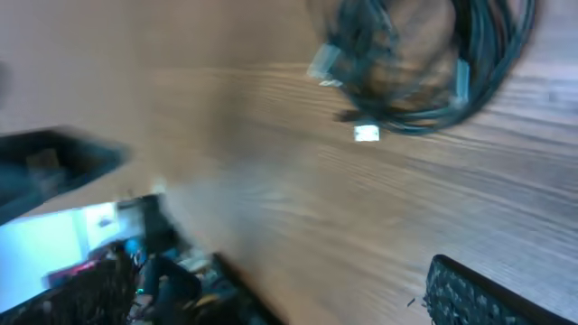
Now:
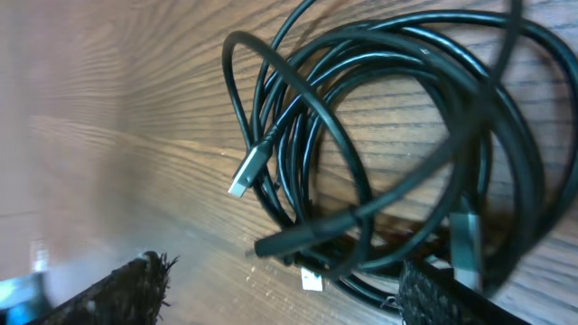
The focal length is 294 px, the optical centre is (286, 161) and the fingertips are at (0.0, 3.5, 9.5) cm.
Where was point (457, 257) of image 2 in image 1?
[458, 88]
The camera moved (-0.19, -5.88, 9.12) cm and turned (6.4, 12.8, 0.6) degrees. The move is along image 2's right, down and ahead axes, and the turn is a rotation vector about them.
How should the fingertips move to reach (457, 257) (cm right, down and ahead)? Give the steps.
Same point in image 1: (458, 88)
Lens distortion: small
Without the rotation = (458, 88) rotated by (-6.4, -12.8, -0.6) degrees = (376, 126)
Disparity in y = 126 - 257 = -131 px
Pixels from centre = 126 - 161 = -35 px
Depth = (focal length * move down - pixels from centre * move ahead) / disparity = (294 * (-5.88) - (-35) * 9.12) / (-131) = (-1728.72 - (-319.2)) / (-131) = -1409.52 / (-131) = 10.8 cm
Right of the camera = (x - centre x) * depth / focal length = (457 - 286) * 10.8 / 294 = 6.3 cm
Down from the camera = (y - centre y) * depth / focal length = (257 - 161) * 10.8 / 294 = 3.5 cm
Offset = (right, down, depth) - fingertips = (6.3, 3.5, 10.8) - (0.0, 3.5, 9.5) = (6.3, 0.0, 1.3) cm
Between the fingers? no
